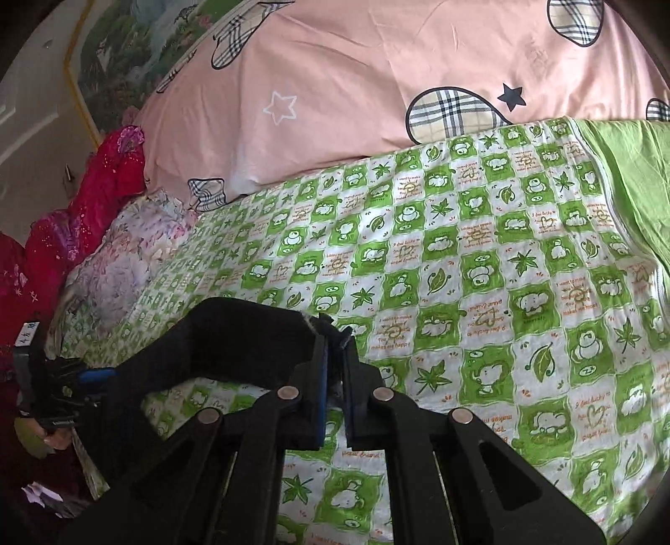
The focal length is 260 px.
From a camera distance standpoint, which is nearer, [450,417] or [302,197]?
[450,417]

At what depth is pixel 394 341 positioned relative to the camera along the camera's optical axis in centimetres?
19.7

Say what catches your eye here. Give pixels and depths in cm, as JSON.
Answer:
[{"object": "bedspread", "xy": [481, 268], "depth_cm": 19.3}, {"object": "pink duvet", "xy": [377, 84], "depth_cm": 28.0}, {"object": "floral cloth", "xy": [125, 260], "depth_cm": 49.6}]

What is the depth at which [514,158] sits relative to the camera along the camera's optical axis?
0.737ft

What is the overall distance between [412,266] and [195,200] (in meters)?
0.560

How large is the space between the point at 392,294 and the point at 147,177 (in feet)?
2.319

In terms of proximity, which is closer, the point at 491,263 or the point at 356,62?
the point at 491,263

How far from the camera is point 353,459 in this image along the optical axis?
13.7 centimetres

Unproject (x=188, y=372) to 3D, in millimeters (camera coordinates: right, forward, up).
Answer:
(-166, 245, -109)

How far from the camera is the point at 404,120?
0.996 ft

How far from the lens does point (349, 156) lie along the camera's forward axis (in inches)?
14.33

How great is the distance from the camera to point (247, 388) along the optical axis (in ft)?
0.711

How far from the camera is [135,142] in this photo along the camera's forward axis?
473 mm

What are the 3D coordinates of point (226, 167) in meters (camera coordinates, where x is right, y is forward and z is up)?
(-0.219, 0.460, 0.224)

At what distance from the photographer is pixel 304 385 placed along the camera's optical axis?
83 millimetres

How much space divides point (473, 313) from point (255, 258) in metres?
0.289

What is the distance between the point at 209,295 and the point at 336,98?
0.350 m

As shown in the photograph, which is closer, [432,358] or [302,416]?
[302,416]
